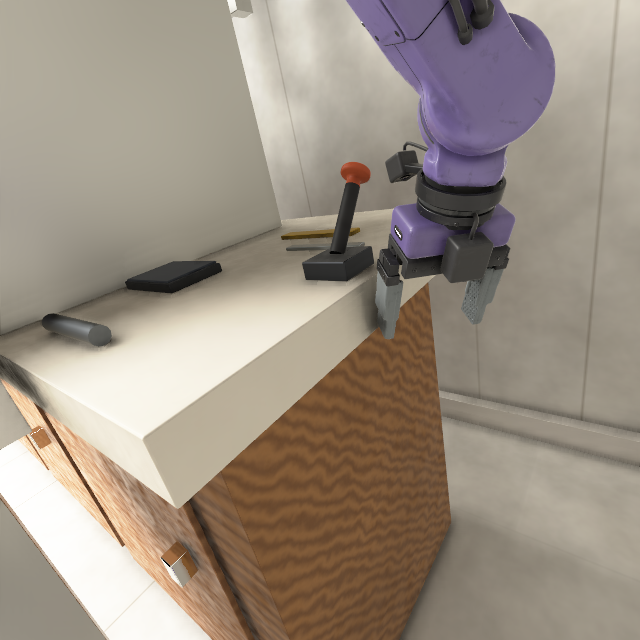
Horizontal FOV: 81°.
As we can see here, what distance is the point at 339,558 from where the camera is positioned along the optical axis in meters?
0.594

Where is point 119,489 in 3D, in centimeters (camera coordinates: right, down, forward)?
(-38.3, 32.4, 71.6)

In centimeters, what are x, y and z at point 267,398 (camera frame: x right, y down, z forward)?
(-4.1, 6.2, 29.4)

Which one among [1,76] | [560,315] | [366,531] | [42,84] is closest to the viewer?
[1,76]

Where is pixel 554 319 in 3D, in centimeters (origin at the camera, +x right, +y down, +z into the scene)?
(67.6, -0.1, 108.0)

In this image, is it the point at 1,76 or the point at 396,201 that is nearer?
the point at 1,76

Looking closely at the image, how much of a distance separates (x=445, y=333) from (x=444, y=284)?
0.184 m

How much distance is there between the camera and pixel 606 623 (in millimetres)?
775

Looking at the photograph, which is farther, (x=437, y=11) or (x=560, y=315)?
(x=560, y=315)

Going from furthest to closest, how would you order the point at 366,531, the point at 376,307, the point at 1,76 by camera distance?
the point at 366,531 > the point at 1,76 > the point at 376,307

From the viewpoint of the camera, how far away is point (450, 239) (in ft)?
1.007

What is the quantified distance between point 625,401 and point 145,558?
1348mm

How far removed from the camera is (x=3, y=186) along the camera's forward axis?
1.574ft

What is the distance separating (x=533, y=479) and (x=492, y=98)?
3.900 feet

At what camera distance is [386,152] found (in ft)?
3.813

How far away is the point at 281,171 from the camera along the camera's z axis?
1.438 meters

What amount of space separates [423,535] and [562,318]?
70.3 cm

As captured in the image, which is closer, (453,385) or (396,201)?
(396,201)

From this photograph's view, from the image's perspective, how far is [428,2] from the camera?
0.204m

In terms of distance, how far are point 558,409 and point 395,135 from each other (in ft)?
3.258

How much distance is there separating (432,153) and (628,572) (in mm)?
1083

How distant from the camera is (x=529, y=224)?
101.4 centimetres

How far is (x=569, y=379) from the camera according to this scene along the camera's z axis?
112.9 cm
